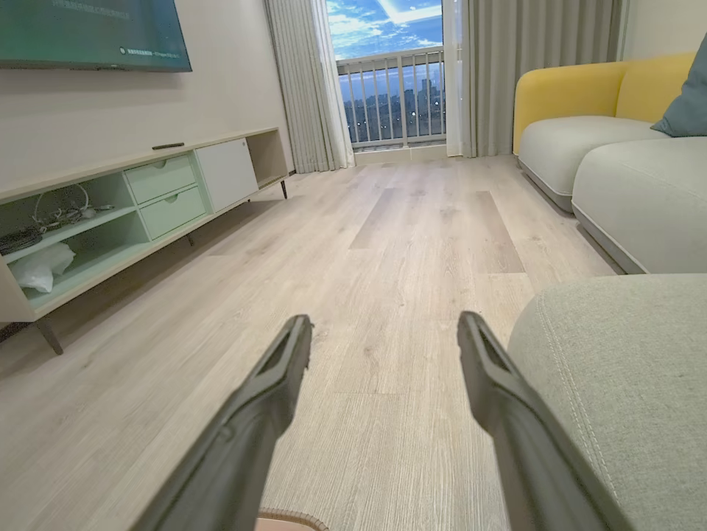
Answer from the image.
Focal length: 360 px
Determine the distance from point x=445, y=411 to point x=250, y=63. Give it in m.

It's about 3.099 m.

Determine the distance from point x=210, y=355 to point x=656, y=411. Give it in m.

It's about 1.049 m.

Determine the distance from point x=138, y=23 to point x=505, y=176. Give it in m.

It's about 2.258 m.

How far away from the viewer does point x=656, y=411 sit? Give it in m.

The camera is 0.260 m from point x=656, y=411.

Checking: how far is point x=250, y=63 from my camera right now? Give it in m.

Approximately 2.971 m.

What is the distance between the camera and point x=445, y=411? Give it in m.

About 0.750 m.

